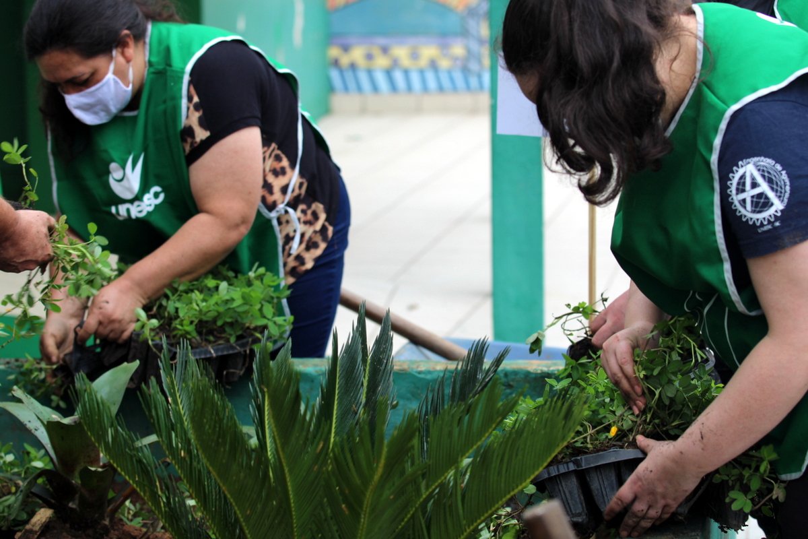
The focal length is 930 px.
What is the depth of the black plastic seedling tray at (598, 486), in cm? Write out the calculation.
Opposite edges: (534, 479), (702, 490)
Physical size ~ 29.4 cm
Size in pixels = sqrt((702 - 534)**2 + (490 - 479)**2) = 168 px
Distance = focal length * physical size / size in pixels = 930 * 29.4 / 168 = 162.8 cm
